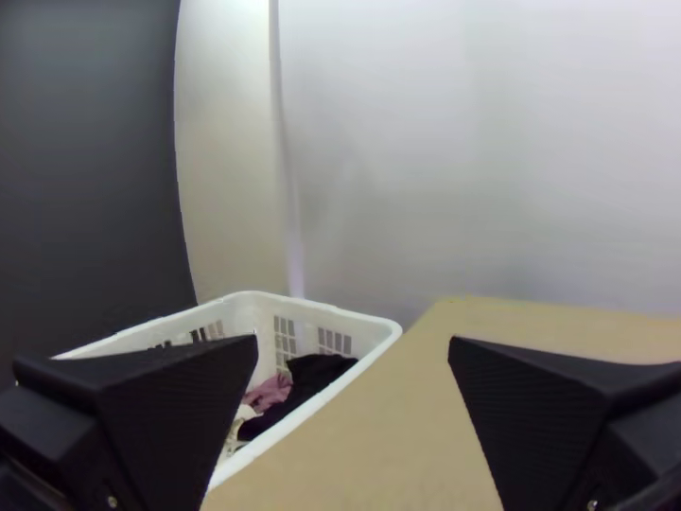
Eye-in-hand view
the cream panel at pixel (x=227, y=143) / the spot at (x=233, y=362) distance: 95.0 cm
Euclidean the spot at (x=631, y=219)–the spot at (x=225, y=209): 104.0 cm
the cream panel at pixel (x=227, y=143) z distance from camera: 90.4 cm
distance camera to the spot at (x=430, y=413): 27.8 cm
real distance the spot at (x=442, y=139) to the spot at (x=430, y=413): 48.8 cm
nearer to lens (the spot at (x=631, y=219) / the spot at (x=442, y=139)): the spot at (x=631, y=219)
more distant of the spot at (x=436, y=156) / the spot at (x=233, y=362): the spot at (x=436, y=156)
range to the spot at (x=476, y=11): 45.7 cm
